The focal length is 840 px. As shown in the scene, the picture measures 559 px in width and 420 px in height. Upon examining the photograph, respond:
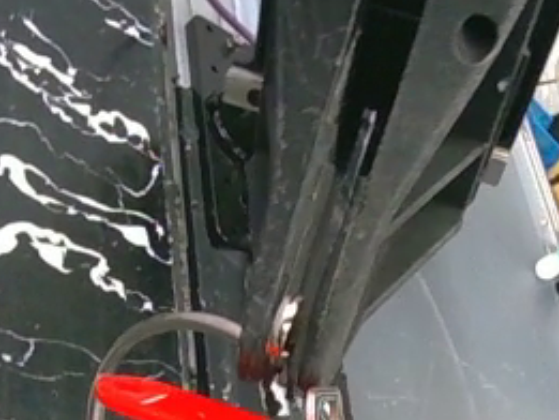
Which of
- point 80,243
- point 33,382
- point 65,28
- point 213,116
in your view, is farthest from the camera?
point 213,116

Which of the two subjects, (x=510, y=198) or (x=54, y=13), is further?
(x=510, y=198)

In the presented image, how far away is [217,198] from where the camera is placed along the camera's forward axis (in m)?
0.55

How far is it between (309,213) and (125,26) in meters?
0.45

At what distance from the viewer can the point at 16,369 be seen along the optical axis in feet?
1.27

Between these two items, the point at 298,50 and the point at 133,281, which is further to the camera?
the point at 133,281

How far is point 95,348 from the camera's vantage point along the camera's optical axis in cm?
42.6

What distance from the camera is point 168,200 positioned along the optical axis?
0.52 meters

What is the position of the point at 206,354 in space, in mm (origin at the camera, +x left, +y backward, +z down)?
(42, -482, 84)

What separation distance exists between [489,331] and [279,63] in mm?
609

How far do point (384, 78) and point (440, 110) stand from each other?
0.068ft

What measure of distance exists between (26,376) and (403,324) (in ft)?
1.10

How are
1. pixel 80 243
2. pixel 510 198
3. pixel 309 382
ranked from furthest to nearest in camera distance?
pixel 510 198, pixel 80 243, pixel 309 382

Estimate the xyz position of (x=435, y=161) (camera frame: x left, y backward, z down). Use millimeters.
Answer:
(-37, -201, -11)

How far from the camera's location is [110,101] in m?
0.54

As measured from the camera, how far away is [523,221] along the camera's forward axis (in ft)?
3.04

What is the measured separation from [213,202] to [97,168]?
83 mm

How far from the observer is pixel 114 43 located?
57.2 centimetres

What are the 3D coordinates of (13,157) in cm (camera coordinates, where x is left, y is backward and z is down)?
(14.0, -45.8, -2.6)

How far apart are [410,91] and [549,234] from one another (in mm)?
834

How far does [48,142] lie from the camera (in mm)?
481

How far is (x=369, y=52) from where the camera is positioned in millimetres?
189
